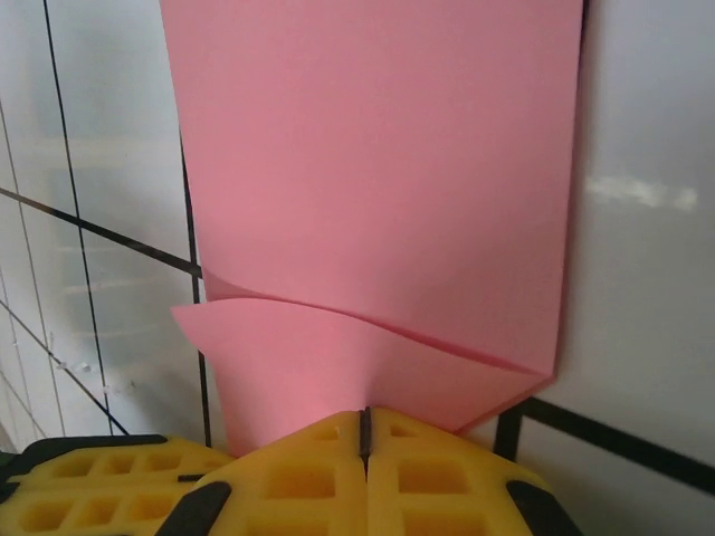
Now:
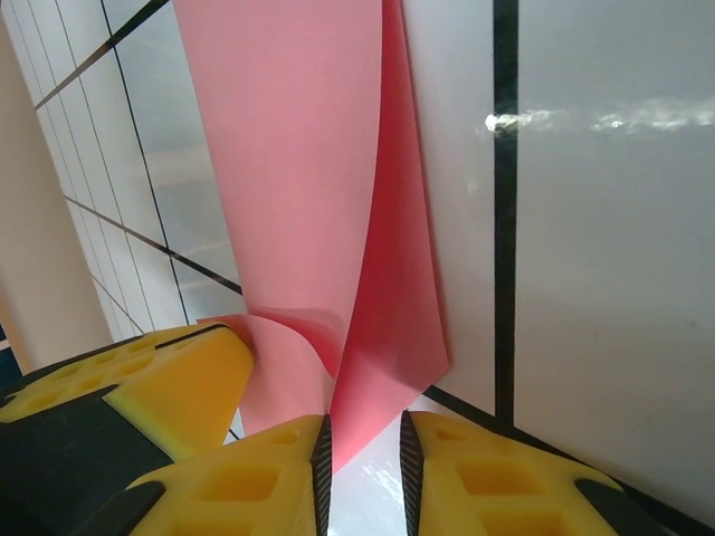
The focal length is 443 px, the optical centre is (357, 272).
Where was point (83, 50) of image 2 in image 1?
out of view
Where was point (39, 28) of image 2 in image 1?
out of view
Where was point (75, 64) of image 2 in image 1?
out of view
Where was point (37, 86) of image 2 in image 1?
out of view
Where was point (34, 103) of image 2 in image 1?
out of view
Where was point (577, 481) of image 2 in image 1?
on the gripper
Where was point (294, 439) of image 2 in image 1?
on the gripper
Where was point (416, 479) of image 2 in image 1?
on the gripper
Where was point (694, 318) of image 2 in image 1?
out of view
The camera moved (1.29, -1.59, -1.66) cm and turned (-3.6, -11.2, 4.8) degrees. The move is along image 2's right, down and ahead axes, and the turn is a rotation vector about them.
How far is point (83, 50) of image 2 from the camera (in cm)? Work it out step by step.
Match in image 1: out of view, so can't triangulate
Estimated depth ≈ 24.5 cm
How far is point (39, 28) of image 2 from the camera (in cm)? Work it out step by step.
Match in image 1: out of view, so can't triangulate
Estimated depth ≈ 32.6 cm
